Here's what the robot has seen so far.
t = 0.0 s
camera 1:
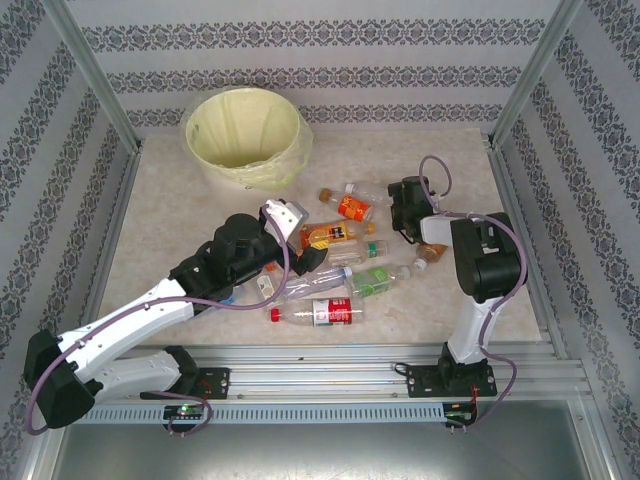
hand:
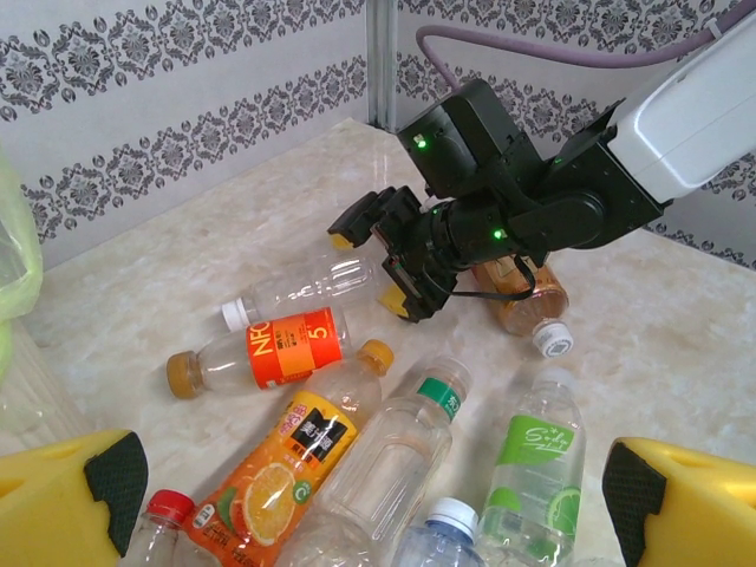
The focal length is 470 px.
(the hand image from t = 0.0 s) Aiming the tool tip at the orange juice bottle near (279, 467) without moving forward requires 63 millimeters to the left and 173 millimeters down.
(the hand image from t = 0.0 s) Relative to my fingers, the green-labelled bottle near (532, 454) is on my right.
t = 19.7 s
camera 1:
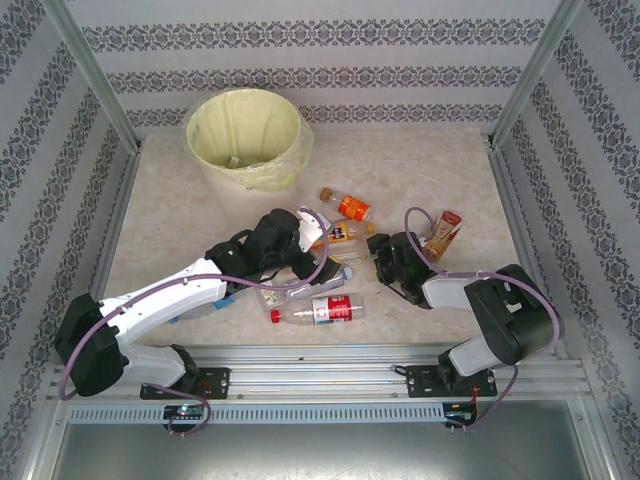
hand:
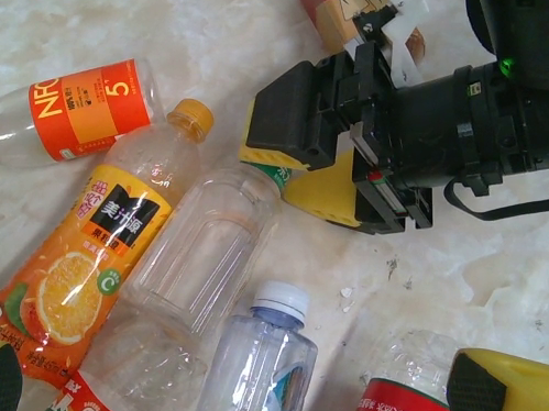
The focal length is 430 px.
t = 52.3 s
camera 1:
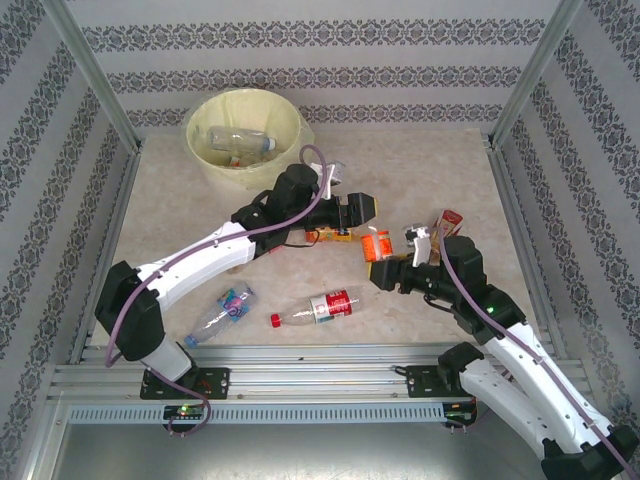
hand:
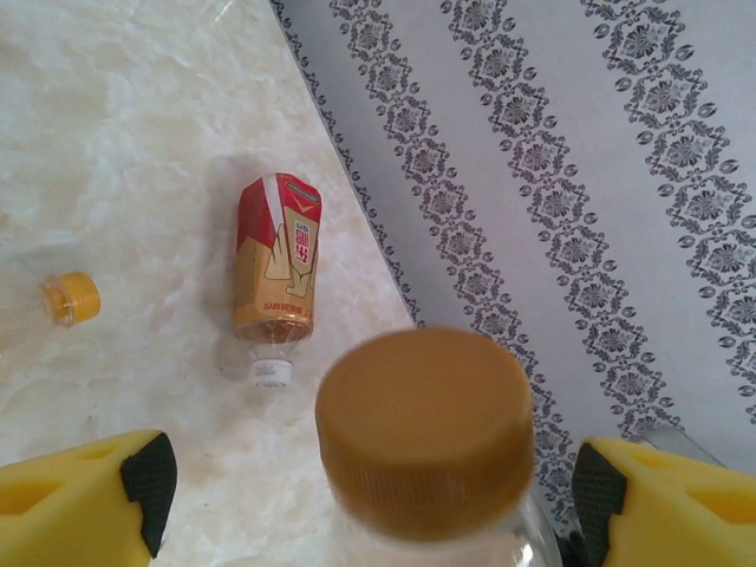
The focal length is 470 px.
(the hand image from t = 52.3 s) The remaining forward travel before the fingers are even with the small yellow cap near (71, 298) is 162 millimeters.
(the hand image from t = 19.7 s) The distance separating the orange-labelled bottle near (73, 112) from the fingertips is 245 millimeters.
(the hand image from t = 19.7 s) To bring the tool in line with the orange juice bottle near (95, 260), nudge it left.
